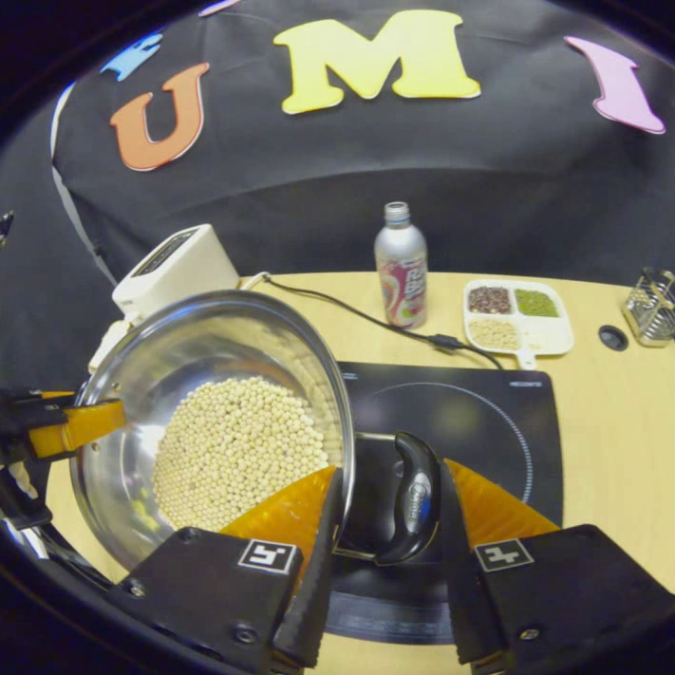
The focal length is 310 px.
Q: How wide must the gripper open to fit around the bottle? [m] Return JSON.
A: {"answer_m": 0.062}
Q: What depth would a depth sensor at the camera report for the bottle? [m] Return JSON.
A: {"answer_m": 0.338}
